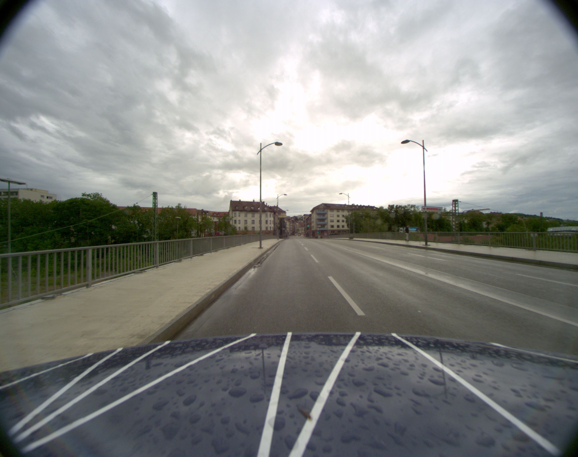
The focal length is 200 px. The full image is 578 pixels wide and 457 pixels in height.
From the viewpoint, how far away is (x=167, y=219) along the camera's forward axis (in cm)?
7087

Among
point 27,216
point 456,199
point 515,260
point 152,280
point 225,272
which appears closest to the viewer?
point 152,280

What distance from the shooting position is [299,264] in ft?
31.0

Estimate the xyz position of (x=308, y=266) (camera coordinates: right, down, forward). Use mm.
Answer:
(804, 1595, 9084)

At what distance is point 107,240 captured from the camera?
199 ft

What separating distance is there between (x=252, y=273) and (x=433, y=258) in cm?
948

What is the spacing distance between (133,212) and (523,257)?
76.3 metres

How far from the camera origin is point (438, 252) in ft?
46.4

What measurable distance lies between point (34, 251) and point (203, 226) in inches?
1600

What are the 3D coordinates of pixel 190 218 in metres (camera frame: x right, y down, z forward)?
(-37.34, -4.52, 76.01)

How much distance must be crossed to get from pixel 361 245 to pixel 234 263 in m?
14.1

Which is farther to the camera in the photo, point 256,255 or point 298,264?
point 256,255

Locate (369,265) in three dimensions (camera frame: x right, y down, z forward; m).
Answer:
(3.45, 1.51, 8.81)

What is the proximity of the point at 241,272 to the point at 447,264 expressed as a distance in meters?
8.59

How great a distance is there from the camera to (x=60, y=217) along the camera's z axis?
53025 mm

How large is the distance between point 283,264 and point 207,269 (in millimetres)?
3490

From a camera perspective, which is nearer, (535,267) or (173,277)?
(173,277)

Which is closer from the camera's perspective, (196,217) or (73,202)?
(73,202)

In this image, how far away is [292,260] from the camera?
10.7 meters

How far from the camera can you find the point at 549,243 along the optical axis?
10.5 m

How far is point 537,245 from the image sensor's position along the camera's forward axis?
1095cm

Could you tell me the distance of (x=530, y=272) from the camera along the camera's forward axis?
7199 millimetres

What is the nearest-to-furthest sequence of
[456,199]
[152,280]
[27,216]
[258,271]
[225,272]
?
1. [152,280]
2. [225,272]
3. [258,271]
4. [456,199]
5. [27,216]
